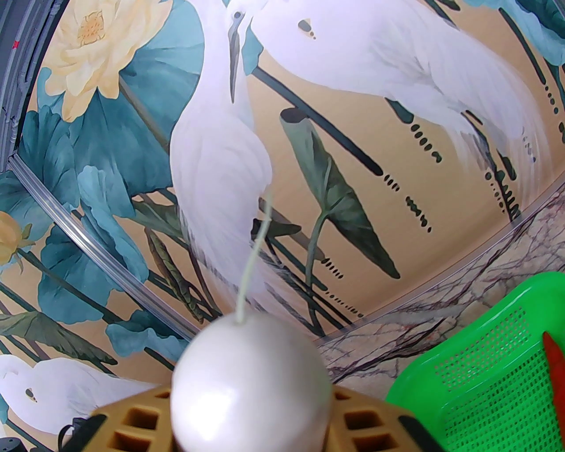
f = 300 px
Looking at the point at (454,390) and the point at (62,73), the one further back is the point at (62,73).
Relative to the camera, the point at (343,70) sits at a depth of 14.1 inches.
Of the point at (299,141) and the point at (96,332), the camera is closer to the point at (299,141).
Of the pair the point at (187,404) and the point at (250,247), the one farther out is the point at (250,247).
